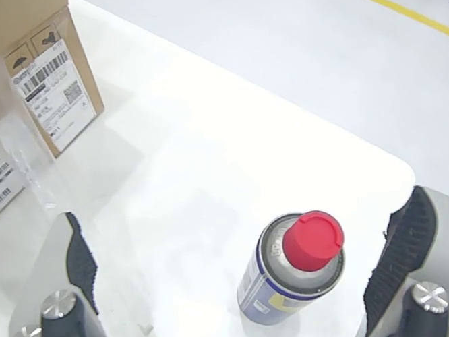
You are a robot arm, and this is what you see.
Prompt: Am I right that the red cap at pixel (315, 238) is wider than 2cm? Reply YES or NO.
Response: YES

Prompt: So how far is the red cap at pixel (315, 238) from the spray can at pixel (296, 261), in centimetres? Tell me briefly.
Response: Estimated: 2.2cm.

